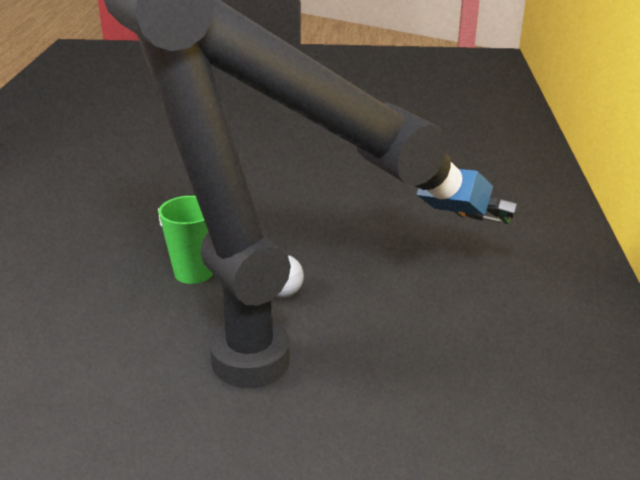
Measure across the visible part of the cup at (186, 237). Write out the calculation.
True size ≈ 11.2 cm
Opposite edges: (177, 198), (198, 282)
Size in pixels = √((198 − 177)² + (282 − 198)²) = 87 px
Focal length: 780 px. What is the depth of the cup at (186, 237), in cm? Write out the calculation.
Depth = focal length × true size ÷ size in pixels = 780 × 11.2 ÷ 87 = 100.4 cm
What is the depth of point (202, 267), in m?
1.005
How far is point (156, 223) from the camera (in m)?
1.148
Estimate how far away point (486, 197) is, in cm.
92.3
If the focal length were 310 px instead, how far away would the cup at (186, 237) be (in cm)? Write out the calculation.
Depth = focal length × true size ÷ size in pixels = 310 × 11.2 ÷ 87 = 39.9 cm
